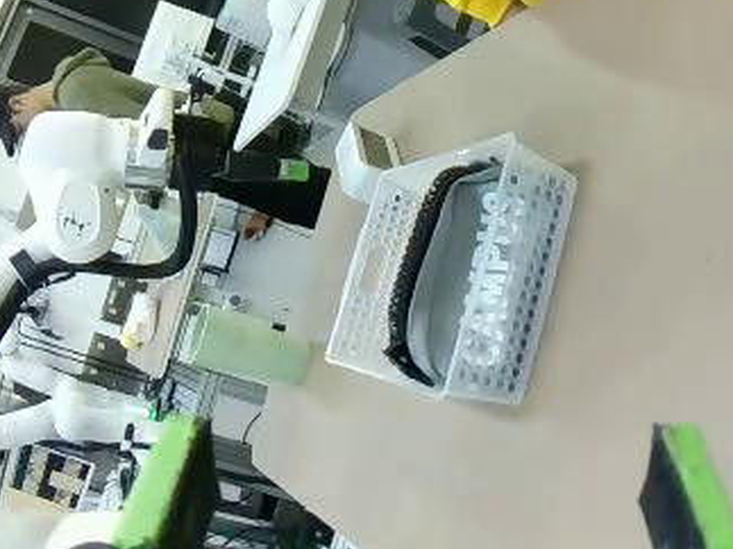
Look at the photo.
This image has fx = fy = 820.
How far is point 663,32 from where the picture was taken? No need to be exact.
60 cm
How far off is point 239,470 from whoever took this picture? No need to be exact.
234 cm
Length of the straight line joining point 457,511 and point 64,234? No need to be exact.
53 cm
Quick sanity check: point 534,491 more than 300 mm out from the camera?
Yes
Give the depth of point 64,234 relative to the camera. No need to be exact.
89 cm
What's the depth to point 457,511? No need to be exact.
68 cm
